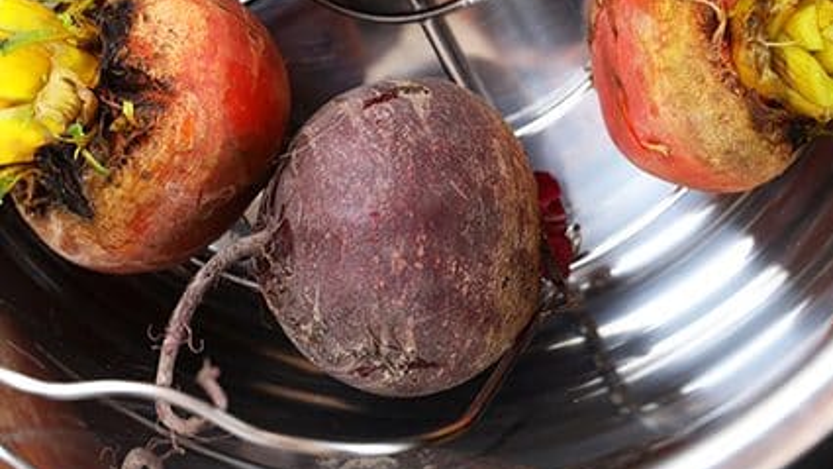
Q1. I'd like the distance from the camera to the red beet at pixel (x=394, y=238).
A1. Maybe 19.5 inches.

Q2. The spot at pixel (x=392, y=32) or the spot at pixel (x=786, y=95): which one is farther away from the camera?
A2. The spot at pixel (x=392, y=32).

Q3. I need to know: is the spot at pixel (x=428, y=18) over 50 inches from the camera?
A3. No

